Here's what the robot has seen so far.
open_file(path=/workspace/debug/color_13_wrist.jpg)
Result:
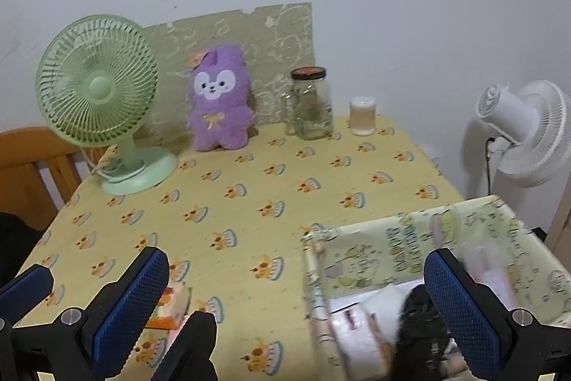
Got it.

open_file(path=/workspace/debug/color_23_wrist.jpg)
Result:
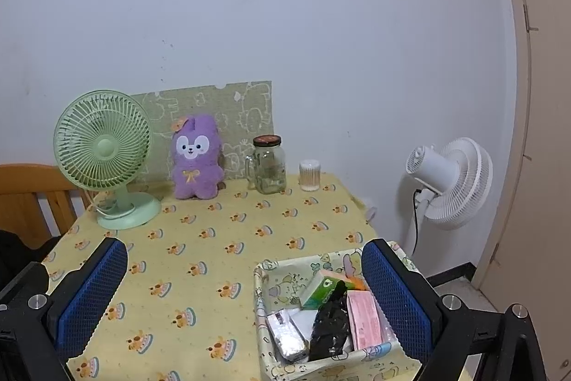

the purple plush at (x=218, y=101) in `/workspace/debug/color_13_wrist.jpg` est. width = 128 mm.
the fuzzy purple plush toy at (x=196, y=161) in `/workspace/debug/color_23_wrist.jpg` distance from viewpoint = 723 mm.
